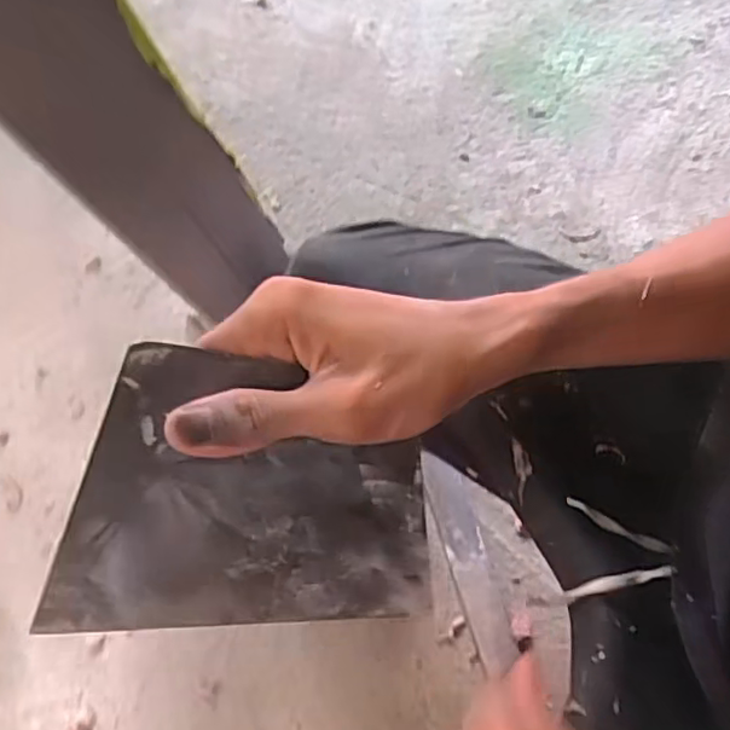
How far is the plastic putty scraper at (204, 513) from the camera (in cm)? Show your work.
Edges: (54, 552), (427, 552)
Actual span ≈ 14.1 cm
Apparent span = 427 − 54 = 373 px
Focal length ≈ 710 px
Distance = focal length × actual span ÷ apparent span = 710 × 14.1 ÷ 373 = 26.8 cm
